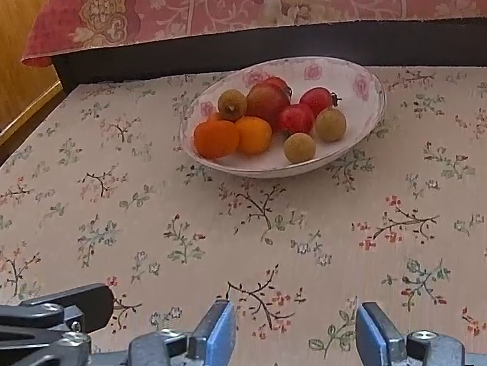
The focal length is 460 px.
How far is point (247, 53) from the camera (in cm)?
51.0
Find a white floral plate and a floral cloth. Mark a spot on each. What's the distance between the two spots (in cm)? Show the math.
White floral plate: pixel (359, 91), depth ~ 41.2 cm
Floral cloth: pixel (459, 218), depth ~ 30.8 cm
Difference across the image ~ 12.7 cm
Depth difference = 41.2 - 30.8 = 10.4 cm
Total distance = sqrt(difference across the image**2 + depth difference**2) = sqrt(12.7**2 + 10.4**2) = 16.4 cm
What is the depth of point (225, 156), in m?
0.388
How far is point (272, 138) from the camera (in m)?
0.398
